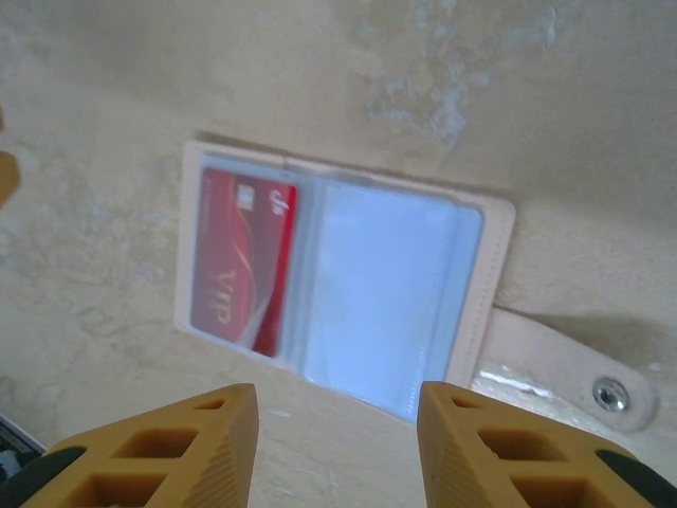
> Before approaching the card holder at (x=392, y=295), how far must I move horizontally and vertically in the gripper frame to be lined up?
0.022 metres to the right / 0.024 metres down
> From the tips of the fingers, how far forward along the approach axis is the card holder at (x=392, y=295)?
about 0.081 metres
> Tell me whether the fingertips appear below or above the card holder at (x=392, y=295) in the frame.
below
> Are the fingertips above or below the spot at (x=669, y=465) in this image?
above
